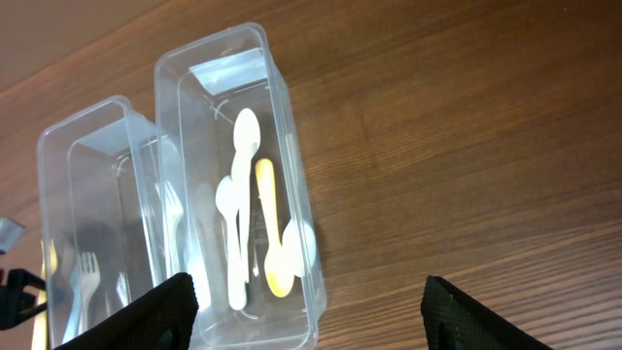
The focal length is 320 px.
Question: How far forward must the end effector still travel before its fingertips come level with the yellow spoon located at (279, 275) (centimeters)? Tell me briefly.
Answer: Roughly 19.8 cm.

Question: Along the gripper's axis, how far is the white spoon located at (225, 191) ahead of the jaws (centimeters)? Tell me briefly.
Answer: Around 27.6 cm to go.

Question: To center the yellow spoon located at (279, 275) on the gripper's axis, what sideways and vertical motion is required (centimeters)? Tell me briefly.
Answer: Shift 3.3 cm left and 17.5 cm down.

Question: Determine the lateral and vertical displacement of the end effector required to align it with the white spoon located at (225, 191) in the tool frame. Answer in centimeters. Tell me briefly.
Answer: Shift 10.4 cm left and 11.1 cm down.

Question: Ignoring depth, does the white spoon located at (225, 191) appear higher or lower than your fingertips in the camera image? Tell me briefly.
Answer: The white spoon located at (225, 191) is higher in the camera image.

